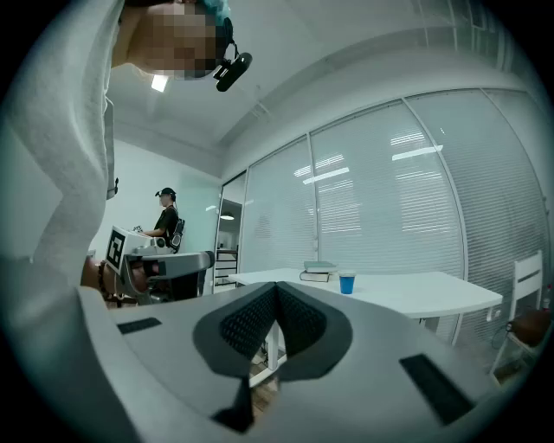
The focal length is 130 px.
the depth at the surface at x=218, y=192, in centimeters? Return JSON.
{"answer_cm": 263.5}

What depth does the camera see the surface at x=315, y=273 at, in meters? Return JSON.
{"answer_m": 0.701}

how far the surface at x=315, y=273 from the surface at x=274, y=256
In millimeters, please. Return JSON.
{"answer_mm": 720}

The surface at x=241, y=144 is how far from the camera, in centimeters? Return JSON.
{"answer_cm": 244.0}

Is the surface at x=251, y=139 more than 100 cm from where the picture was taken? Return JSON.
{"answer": true}

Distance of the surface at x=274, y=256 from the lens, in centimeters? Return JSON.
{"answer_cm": 137.3}

